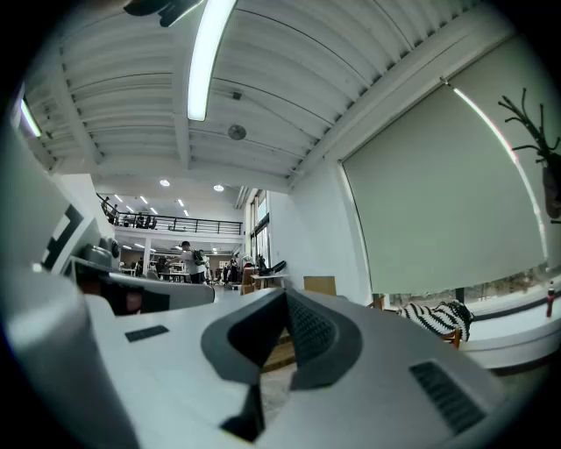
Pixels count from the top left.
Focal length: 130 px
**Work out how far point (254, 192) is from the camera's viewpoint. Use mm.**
Its depth is about 5604 millimeters.

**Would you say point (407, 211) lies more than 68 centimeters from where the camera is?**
Yes.

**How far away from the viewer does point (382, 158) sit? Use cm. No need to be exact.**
Close to 122 centimeters.

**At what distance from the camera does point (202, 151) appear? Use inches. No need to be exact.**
Around 68 inches.

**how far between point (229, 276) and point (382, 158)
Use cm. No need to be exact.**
Looks like 588 centimeters.

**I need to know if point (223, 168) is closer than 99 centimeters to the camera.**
No.

